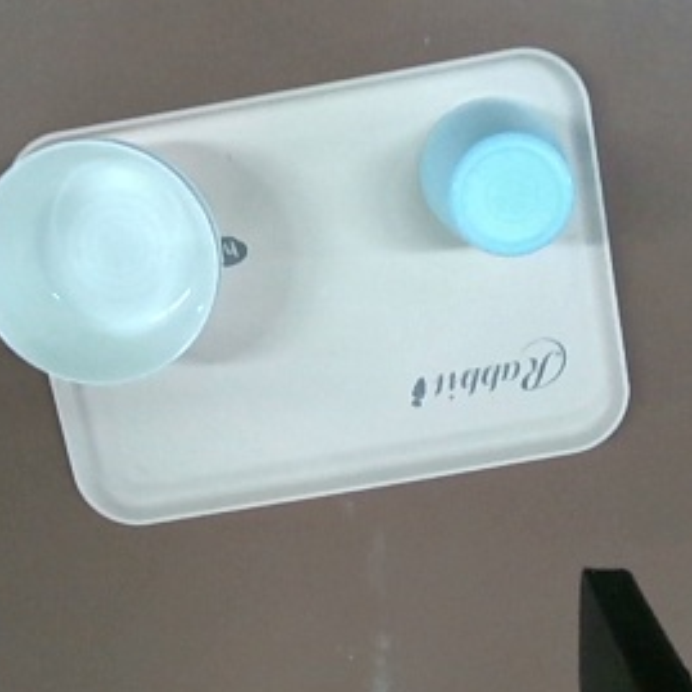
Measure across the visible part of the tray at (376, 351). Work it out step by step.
Physical span: about 22.1 cm
Edges: (293, 91), (362, 486)
Span in pixels = sqrt((362 - 293)^2 + (486 - 91)^2) = 401 px
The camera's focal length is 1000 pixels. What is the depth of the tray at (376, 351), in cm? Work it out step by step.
Depth = focal length * physical span / span in pixels = 1000 * 22.1 / 401 = 55.1 cm
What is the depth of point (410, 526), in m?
0.560
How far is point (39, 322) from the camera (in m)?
0.498
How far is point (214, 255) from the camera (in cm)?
47.2
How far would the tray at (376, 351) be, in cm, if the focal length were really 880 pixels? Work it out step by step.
Depth = focal length * physical span / span in pixels = 880 * 22.1 / 401 = 48.5 cm
